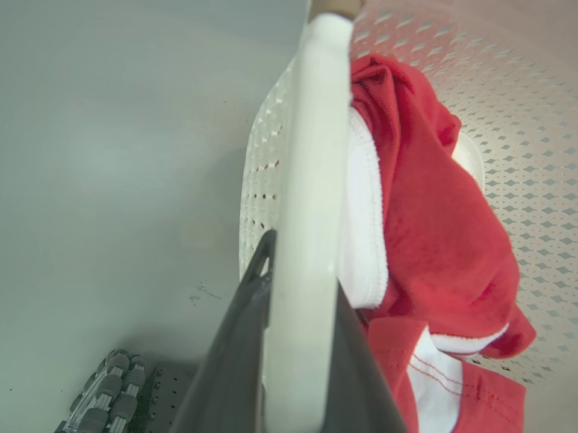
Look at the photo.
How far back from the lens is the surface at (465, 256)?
Approximately 0.115 m
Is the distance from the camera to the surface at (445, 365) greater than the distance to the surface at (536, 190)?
Nope
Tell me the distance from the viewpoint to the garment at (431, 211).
Approximately 0.118 m
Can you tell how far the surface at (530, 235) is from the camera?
Approximately 0.260 m
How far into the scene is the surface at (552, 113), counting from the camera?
Approximately 0.226 m
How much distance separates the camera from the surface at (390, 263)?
Approximately 0.124 m
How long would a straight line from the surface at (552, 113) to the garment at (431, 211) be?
Approximately 0.200 m
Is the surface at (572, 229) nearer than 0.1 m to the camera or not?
Nope
